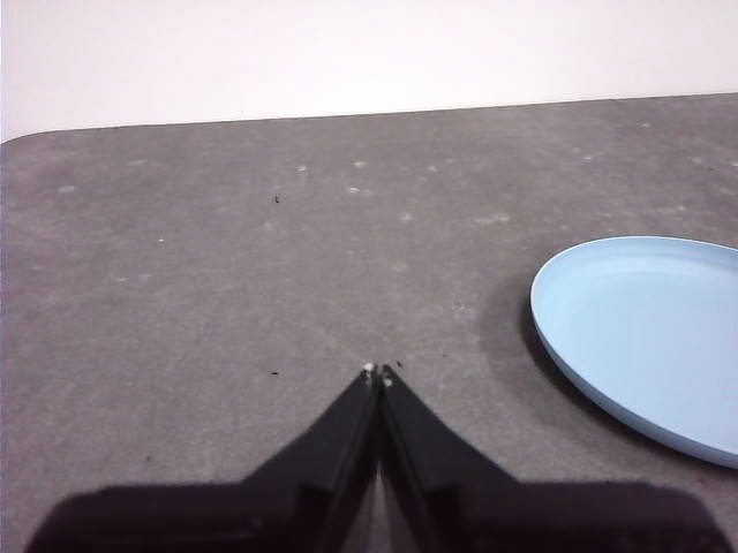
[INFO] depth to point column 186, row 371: 0.308 m
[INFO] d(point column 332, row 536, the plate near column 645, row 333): 0.308 m
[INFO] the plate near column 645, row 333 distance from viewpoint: 0.330 m
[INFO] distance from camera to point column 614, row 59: 0.787 m
